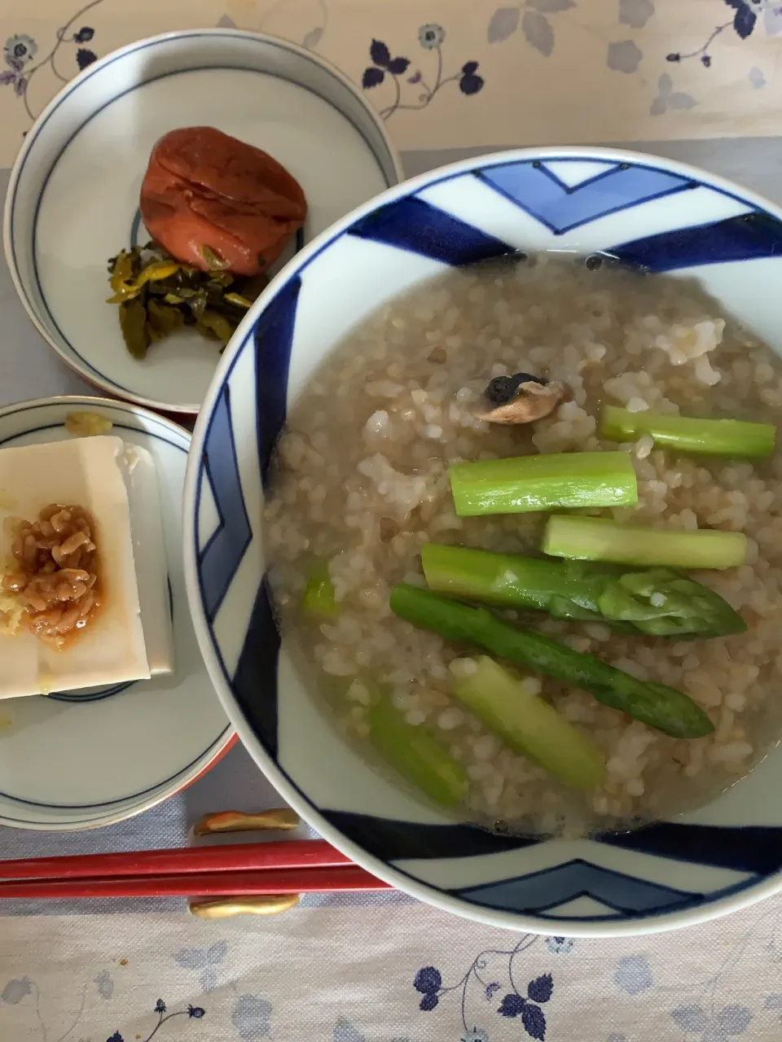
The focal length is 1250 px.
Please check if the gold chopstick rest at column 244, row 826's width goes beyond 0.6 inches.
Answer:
Yes
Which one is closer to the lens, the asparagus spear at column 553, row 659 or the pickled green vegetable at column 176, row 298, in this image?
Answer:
The asparagus spear
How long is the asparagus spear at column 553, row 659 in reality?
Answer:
Roughly 3.2 inches
